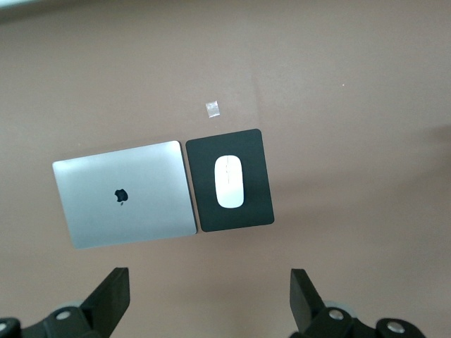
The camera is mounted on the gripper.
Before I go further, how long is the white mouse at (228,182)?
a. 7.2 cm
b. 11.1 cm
b
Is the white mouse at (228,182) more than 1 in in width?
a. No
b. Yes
b
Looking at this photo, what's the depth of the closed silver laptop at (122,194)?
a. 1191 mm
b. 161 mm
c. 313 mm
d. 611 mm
d
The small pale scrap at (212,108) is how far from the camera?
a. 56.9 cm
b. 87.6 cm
a
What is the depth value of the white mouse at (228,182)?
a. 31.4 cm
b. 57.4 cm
b
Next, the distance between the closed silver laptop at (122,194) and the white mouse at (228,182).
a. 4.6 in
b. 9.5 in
b
